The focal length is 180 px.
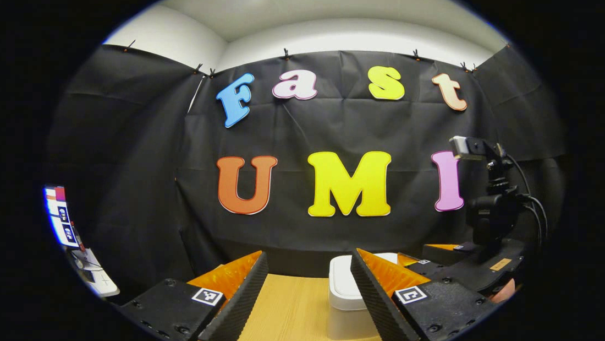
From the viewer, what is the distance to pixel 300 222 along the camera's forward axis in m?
0.80

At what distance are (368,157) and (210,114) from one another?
0.94 metres

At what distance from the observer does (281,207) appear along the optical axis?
815mm

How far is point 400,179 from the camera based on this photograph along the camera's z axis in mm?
750

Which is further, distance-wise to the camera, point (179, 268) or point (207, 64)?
point (207, 64)

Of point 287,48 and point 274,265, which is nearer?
point 274,265

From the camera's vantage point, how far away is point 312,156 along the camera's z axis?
826 mm

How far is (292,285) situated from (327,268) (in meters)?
0.20

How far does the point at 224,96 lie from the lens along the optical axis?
3.053ft

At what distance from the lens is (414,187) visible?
28.27 inches

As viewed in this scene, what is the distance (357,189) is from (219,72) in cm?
126.5

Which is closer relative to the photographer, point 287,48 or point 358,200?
point 358,200

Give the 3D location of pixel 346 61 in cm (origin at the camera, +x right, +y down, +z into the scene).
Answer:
(26.2, -79.6, 90.2)

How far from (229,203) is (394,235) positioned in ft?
2.74

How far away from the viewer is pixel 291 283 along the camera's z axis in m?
0.69

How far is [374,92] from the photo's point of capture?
2.767ft

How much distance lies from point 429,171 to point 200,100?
1.40m

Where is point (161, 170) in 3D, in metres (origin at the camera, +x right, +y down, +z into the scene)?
(-0.743, -0.012, 0.712)

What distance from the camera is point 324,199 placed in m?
0.80

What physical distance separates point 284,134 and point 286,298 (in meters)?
0.88

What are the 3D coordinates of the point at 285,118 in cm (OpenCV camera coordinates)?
(-8.9, -30.5, 87.9)
